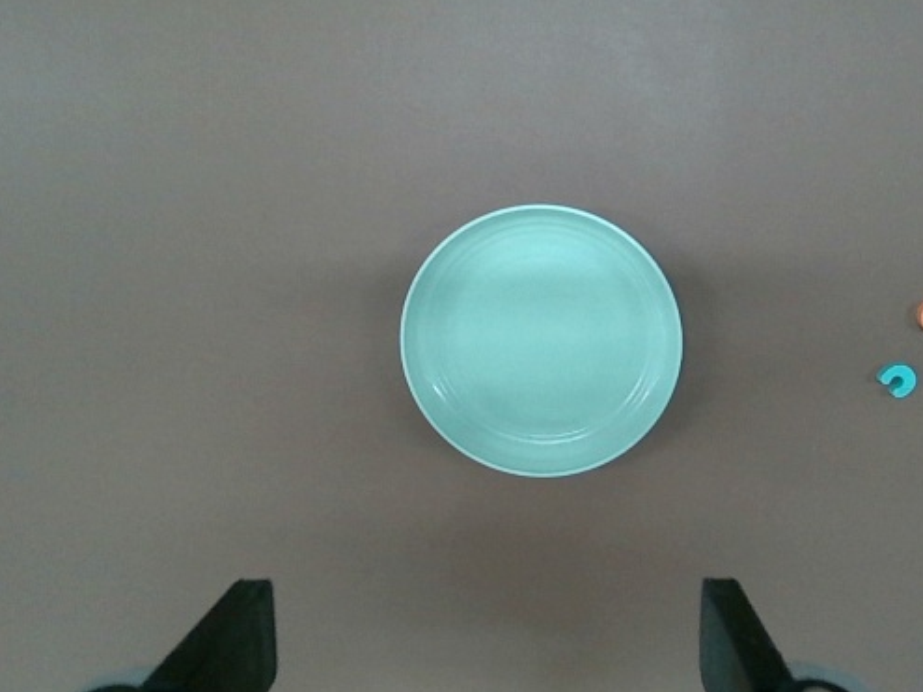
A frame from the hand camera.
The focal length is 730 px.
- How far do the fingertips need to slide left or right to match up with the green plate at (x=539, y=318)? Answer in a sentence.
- The left/right displacement of the green plate relative to the tool tip is 13 millimeters to the right.
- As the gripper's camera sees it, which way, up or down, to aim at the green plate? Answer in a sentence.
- The gripper, to aim squarely at the green plate, must move in the image up.
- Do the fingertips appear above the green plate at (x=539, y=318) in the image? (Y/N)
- N.
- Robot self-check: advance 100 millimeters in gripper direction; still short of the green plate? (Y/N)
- Y
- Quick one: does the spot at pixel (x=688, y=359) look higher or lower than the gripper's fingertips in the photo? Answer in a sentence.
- The spot at pixel (x=688, y=359) is higher in the photo.
